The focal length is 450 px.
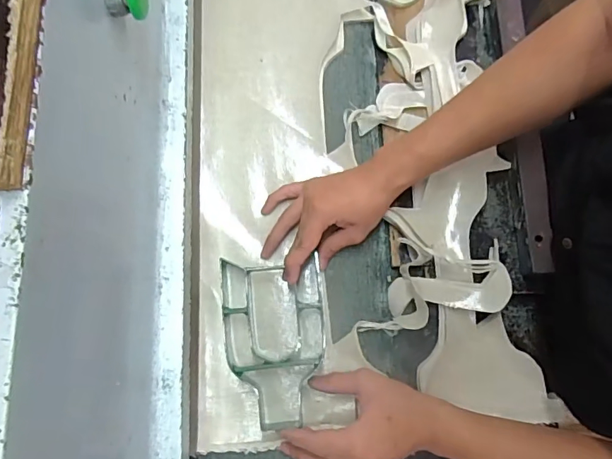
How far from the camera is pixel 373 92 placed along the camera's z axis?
56.3 cm

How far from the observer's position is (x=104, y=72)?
388mm

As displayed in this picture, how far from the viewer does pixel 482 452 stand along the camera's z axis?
16.13 inches

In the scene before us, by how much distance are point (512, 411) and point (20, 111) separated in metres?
0.53

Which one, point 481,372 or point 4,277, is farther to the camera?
point 481,372

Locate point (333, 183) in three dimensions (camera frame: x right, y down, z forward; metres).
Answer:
(0.029, -0.049, 0.487)

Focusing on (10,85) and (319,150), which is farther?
(319,150)

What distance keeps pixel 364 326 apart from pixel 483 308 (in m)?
0.13

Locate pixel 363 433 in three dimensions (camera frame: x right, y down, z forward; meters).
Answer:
(0.053, 0.187, 0.415)

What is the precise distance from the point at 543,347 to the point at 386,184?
274 millimetres

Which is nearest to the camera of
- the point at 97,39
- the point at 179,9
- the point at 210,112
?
the point at 97,39

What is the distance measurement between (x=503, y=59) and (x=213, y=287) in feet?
1.24

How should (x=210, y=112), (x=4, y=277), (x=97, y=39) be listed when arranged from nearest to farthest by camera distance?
(x=4, y=277) → (x=97, y=39) → (x=210, y=112)

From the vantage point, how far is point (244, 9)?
23.46 inches

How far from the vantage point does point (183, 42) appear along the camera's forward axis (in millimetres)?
471

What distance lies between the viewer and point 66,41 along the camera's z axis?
0.36 meters

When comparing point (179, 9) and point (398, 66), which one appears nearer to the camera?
point (179, 9)

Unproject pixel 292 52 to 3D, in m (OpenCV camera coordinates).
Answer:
(-0.016, -0.222, 0.572)

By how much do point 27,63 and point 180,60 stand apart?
248mm

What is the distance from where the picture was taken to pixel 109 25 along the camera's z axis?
360 millimetres

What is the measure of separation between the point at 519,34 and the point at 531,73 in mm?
173

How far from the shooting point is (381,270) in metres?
0.52

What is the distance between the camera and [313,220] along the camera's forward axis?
0.46 metres
